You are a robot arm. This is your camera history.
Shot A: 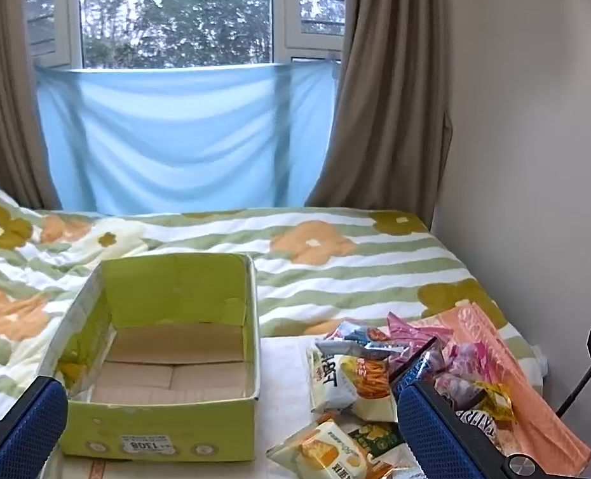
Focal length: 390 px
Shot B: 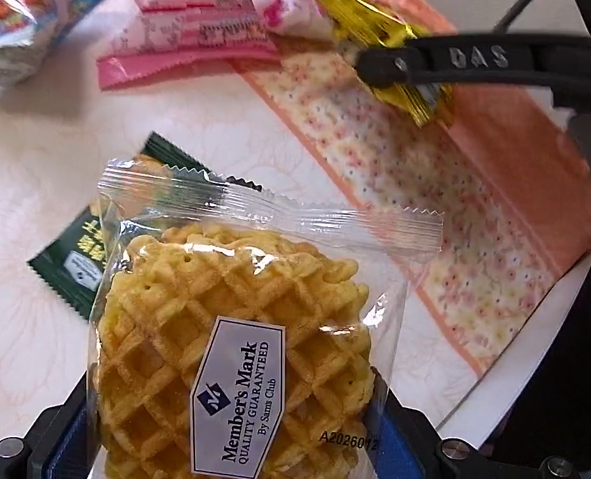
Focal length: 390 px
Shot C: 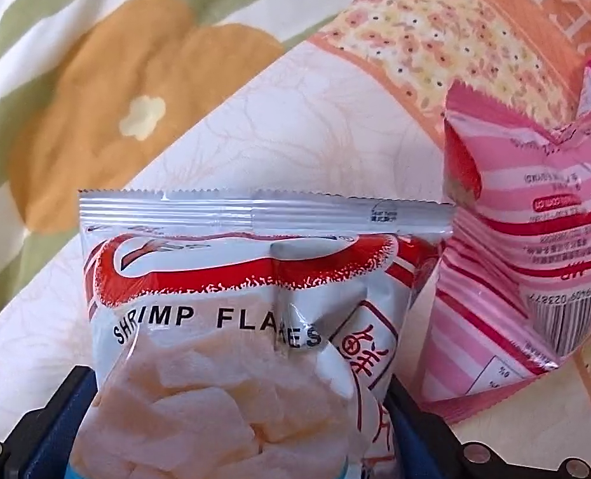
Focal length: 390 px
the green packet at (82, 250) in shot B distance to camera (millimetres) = 170
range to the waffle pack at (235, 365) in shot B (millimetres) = 86
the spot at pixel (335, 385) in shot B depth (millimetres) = 93
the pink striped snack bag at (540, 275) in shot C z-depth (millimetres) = 96
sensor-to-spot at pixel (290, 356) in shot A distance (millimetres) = 632
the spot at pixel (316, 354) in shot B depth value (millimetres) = 93
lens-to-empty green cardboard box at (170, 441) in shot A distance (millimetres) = 382
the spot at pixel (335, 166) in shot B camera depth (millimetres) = 229
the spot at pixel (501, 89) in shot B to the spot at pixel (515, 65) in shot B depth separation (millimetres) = 125
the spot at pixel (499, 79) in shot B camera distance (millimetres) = 108
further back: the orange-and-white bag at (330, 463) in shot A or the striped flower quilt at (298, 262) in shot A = striped flower quilt
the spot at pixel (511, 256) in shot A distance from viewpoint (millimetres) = 1218
